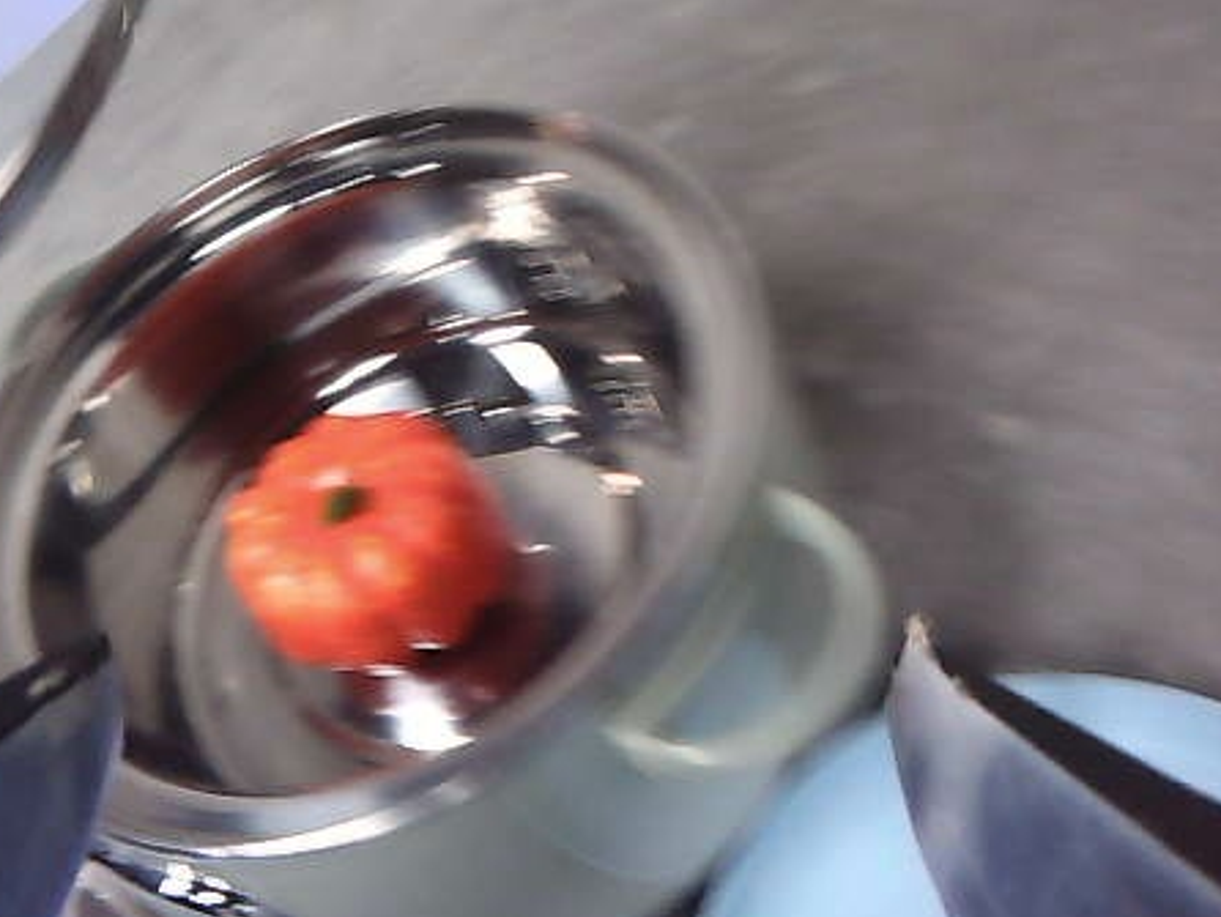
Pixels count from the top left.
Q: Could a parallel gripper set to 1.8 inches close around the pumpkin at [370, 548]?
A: no
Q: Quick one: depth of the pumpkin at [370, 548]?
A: about 34.2 centimeters
